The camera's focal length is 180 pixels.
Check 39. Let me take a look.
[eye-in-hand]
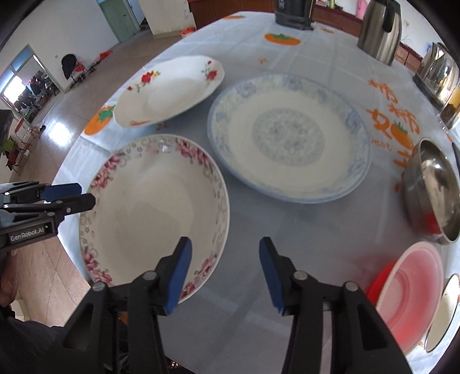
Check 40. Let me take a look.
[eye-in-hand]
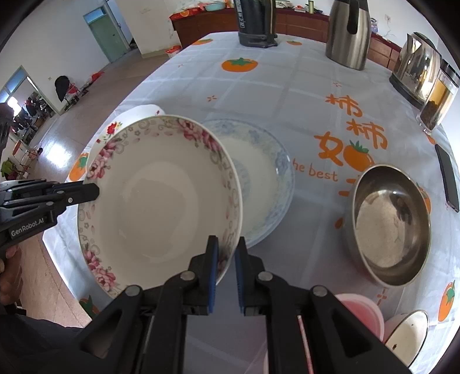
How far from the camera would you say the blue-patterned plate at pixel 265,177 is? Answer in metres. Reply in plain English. The camera is 0.212 metres from the blue-patterned plate at pixel 265,177.
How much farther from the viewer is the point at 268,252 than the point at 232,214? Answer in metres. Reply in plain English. The gap is 0.057 metres.
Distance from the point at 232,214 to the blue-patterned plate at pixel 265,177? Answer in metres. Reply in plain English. 0.102 metres
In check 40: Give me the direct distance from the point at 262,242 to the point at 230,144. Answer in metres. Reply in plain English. About 0.136 metres.
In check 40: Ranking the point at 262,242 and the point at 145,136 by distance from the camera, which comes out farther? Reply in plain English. It's the point at 262,242.
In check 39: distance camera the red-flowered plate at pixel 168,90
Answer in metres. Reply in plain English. About 0.257 metres from the camera.
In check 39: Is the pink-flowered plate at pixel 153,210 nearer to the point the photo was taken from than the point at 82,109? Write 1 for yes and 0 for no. 1
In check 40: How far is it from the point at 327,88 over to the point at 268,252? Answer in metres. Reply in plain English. They're about 0.345 metres apart.
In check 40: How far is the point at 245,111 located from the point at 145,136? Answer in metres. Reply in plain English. Best guess: 0.181 metres.
